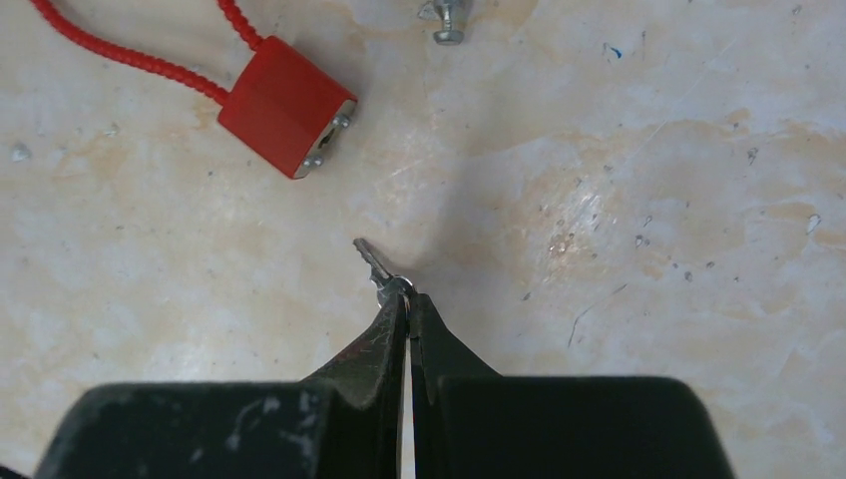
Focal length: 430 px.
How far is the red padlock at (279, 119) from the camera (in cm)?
13.8
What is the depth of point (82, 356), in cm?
19.2
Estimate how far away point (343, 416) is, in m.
0.039
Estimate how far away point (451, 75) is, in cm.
14.1
